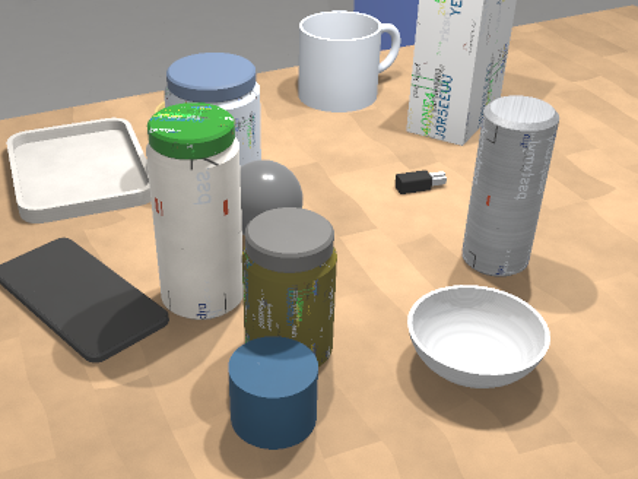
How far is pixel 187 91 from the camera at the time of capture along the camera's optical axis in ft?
2.353

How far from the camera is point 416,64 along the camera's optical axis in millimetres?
848

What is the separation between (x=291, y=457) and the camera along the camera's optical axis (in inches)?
20.64

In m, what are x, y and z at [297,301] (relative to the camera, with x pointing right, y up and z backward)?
(-0.014, -0.040, -0.542)

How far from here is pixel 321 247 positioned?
0.534 meters

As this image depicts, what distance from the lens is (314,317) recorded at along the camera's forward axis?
21.88 inches

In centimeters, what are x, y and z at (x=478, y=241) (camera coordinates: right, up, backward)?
(12.3, -0.2, -67.4)

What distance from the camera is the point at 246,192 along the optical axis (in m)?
0.681

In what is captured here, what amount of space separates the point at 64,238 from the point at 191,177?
0.199 metres

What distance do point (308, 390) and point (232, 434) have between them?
63mm

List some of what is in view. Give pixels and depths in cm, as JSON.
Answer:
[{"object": "jar", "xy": [291, 278], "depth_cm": 53.4}]

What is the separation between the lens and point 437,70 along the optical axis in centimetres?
84.1

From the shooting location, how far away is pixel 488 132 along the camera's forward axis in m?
0.628

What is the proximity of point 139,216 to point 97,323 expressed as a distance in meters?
0.158
